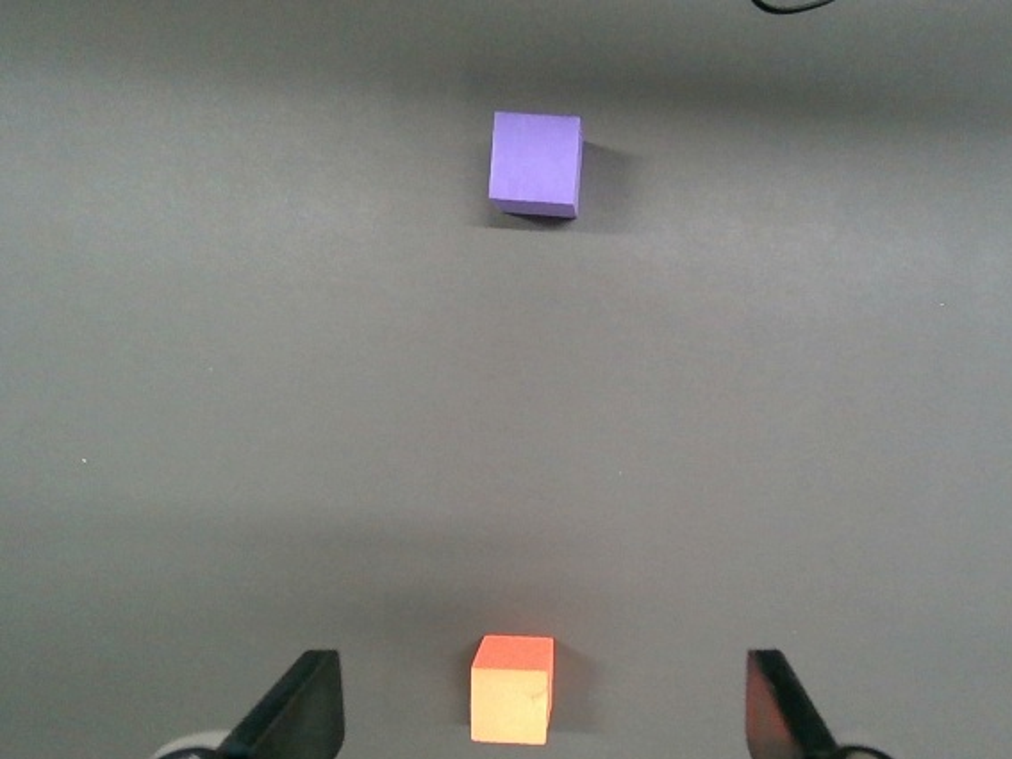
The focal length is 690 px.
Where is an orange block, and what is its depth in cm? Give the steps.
Pixel: (511, 688)
Opposite edges: (509, 743), (514, 636)
Apparent span = sqrt((514 - 509)^2 + (743 - 636)^2) = 107 px
Actual span: about 8.3 cm
Depth = focal length * actual span / apparent span = 690 * 8.3 / 107 = 53.5 cm
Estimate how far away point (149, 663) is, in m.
0.613
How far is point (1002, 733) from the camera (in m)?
0.589
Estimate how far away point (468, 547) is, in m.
0.587
